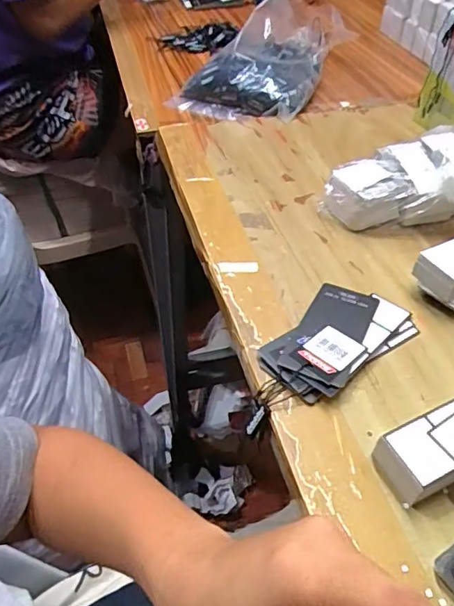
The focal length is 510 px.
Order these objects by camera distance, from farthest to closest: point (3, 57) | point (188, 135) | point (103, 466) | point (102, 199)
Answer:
1. point (102, 199)
2. point (3, 57)
3. point (188, 135)
4. point (103, 466)

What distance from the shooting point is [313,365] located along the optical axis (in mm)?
365

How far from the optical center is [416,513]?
1.019 ft

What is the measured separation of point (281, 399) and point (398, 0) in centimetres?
81.9

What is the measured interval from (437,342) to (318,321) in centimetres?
9.6

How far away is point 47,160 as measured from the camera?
103.5 centimetres

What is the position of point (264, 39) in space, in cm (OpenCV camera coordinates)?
(5.2, -36.4, 69.4)

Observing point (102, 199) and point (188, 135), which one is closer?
point (188, 135)

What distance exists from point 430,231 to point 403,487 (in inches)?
11.32

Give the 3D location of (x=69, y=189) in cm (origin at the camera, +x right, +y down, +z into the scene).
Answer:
(-35.7, -25.7, 114.5)

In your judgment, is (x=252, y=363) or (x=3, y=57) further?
(x=3, y=57)

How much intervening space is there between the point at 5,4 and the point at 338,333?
80.9 centimetres

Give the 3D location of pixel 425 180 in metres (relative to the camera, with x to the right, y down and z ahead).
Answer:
(0.205, -0.127, 0.524)

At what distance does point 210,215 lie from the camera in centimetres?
50.9

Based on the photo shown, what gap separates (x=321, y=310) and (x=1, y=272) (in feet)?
1.165

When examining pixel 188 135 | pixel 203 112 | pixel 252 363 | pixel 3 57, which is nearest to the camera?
pixel 252 363

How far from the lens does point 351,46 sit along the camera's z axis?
819mm

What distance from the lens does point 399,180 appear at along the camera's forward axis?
480mm

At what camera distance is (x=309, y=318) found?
0.406 m

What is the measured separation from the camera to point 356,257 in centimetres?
47.2

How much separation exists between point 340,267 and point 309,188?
12.4 cm

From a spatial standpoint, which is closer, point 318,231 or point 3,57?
point 318,231

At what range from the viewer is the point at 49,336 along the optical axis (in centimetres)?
74.4
